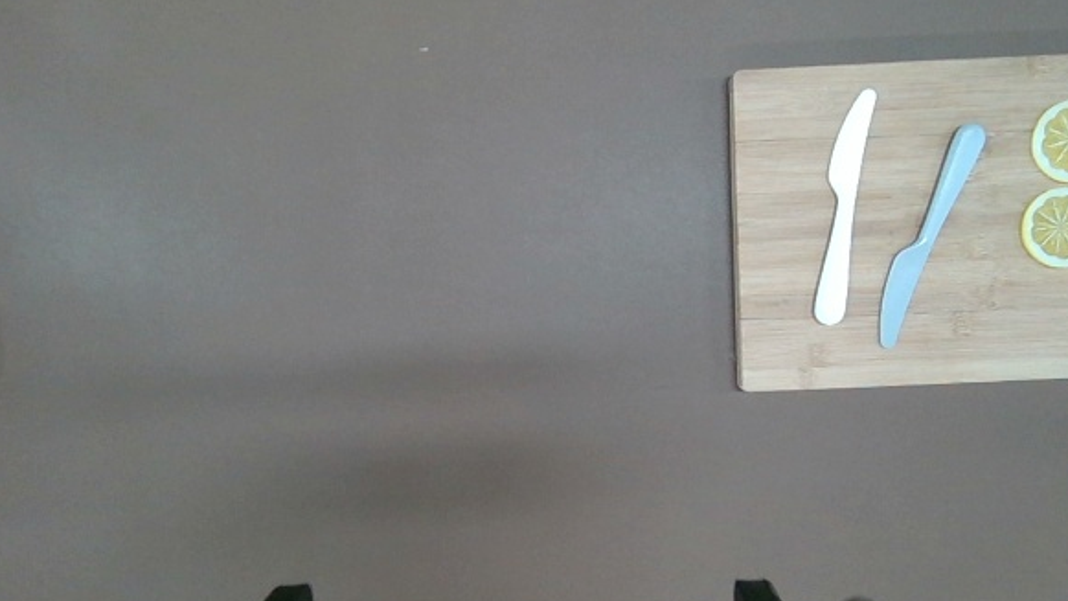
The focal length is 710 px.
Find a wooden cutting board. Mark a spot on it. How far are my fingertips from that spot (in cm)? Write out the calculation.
Where the fingertips would meet: at (523, 592), depth ≈ 16.4 cm
Wooden cutting board: at (993, 313), depth ≈ 52.9 cm
Forward = object depth - fingertip depth = 52.9 - 16.4 = 36.5 cm
Right of the fingertips ≈ 32.7 cm
Down from the fingertips ≈ -7.5 cm
Straight-line distance = √(forward² + right² + down²) = √(36.5² + 32.7² + (-7.5)²) = 49.6 cm
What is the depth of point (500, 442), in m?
0.56
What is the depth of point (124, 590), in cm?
57.4
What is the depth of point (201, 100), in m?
0.54
